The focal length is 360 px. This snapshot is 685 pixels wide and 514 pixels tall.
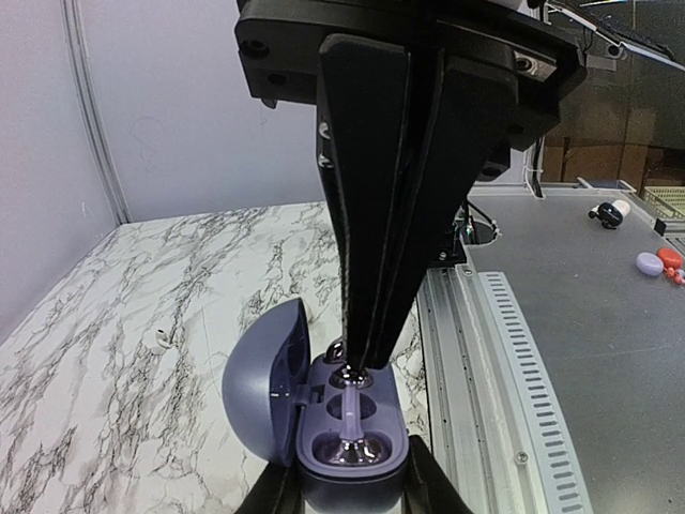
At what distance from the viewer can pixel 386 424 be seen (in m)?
0.082

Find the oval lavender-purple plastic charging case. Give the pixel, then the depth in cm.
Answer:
(262, 388), 7.1 cm

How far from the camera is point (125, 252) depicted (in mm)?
659

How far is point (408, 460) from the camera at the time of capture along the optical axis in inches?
2.93

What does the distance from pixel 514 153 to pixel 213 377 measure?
70.1cm

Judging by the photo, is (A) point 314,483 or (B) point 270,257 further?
(B) point 270,257

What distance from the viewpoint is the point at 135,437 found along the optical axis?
0.296 meters

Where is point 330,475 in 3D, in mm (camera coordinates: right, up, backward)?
(-4, -46, -69)

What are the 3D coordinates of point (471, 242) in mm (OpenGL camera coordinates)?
(193, 34, -548)

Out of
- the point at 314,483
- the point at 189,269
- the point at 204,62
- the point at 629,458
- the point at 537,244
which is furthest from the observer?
the point at 204,62

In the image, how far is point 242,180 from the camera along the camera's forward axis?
2.551 ft

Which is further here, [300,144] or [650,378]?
[300,144]

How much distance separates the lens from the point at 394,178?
7.7cm

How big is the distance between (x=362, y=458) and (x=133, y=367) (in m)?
0.418

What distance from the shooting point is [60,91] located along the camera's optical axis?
0.586 m

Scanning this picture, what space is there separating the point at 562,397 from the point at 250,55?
0.366m

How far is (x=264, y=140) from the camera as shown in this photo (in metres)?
0.726

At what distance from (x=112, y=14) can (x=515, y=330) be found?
0.999 meters
